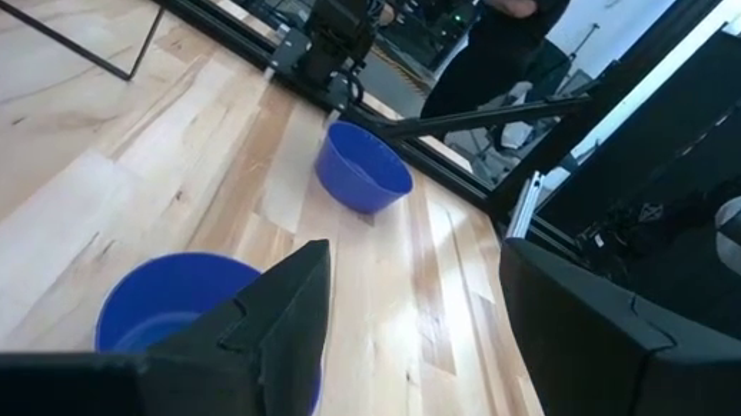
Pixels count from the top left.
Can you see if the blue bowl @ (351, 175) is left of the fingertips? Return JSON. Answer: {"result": true}
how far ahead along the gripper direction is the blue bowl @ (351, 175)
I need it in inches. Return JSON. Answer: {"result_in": 15.1}
